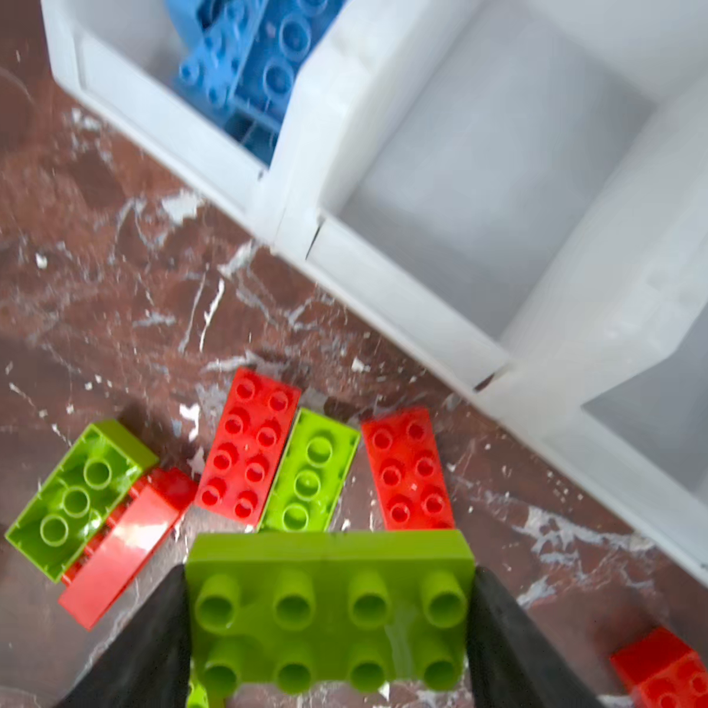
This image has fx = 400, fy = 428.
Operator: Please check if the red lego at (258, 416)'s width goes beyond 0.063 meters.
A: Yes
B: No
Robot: B: No
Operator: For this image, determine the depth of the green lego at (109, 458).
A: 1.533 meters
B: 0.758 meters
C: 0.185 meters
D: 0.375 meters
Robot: C: 0.185 meters
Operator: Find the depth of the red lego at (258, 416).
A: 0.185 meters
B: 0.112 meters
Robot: A: 0.185 meters
